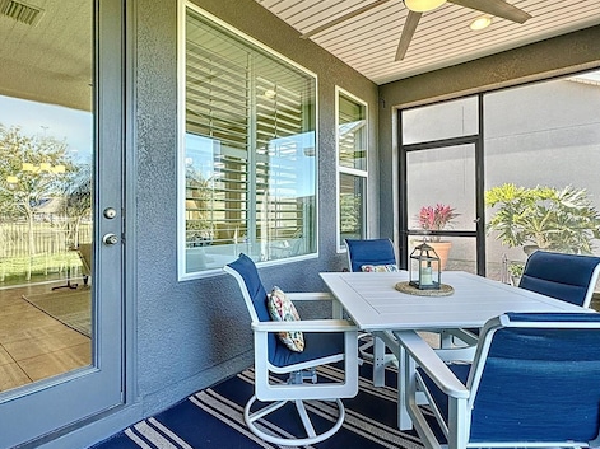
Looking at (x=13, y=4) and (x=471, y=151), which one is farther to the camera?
(x=471, y=151)

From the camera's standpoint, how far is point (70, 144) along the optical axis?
1911mm

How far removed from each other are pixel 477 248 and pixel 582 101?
191 centimetres

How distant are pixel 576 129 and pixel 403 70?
79.1 inches

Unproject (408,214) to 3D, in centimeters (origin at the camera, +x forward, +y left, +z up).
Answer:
(491, -150, 15)

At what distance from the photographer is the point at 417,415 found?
1413 mm

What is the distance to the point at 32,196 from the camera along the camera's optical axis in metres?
1.82

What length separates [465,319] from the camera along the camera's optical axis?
1.57 metres

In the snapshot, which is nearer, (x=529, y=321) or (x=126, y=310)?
(x=529, y=321)

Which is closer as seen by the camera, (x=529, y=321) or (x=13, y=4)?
(x=529, y=321)

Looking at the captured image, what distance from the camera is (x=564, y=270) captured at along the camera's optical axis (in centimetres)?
212

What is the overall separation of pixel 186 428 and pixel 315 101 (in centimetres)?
309

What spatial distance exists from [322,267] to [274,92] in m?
1.85

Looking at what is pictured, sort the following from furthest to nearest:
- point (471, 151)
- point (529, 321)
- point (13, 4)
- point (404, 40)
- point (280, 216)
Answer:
point (471, 151)
point (280, 216)
point (404, 40)
point (13, 4)
point (529, 321)

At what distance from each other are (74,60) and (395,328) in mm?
2164

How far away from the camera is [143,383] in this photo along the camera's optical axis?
217cm

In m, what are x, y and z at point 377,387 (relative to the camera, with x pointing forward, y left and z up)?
(2.48, -0.54, -1.11)

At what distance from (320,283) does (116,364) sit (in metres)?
2.12

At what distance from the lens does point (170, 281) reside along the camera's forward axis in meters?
2.30

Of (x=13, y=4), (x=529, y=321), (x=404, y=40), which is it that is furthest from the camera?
(x=404, y=40)

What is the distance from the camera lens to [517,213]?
413 cm

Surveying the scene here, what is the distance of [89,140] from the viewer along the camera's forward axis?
1.95m

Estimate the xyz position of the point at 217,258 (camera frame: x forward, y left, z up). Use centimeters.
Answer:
(269, 62, -25)
